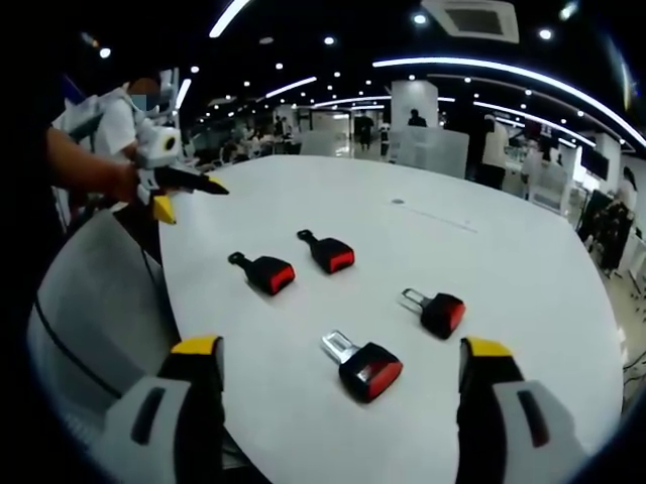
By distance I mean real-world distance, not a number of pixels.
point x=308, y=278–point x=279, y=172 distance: 878 mm
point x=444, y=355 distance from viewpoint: 194 mm
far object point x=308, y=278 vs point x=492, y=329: Point x=308, y=278
